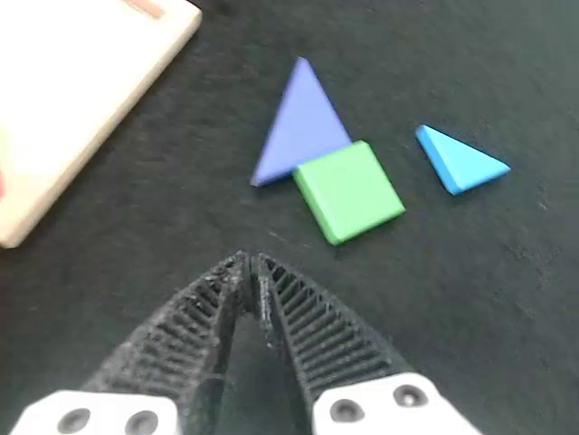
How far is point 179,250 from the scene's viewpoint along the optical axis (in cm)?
15.5

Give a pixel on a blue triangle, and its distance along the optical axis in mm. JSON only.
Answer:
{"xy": [457, 162], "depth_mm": 194}

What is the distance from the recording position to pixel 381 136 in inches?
7.71

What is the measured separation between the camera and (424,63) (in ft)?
0.71

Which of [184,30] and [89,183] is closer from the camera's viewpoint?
[89,183]

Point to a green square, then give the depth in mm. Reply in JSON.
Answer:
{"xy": [348, 190], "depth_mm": 172}

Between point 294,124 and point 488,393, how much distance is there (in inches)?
5.42

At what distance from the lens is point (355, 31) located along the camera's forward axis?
211 millimetres

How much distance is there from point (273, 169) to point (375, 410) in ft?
0.36

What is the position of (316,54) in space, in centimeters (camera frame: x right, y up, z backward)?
(1.5, 7.6, -20.0)

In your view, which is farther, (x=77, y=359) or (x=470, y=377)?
(x=470, y=377)

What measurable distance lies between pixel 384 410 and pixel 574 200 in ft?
0.65

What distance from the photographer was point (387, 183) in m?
0.18

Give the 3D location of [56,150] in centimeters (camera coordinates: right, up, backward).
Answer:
(-8.3, 2.2, -15.1)

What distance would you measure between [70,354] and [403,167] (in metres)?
0.15

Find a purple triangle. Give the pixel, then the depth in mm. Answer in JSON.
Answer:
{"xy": [300, 122], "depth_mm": 178}

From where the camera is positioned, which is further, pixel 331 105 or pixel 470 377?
pixel 331 105

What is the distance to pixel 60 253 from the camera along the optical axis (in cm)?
14.5

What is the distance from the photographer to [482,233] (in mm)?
194

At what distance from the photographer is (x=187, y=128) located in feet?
0.56
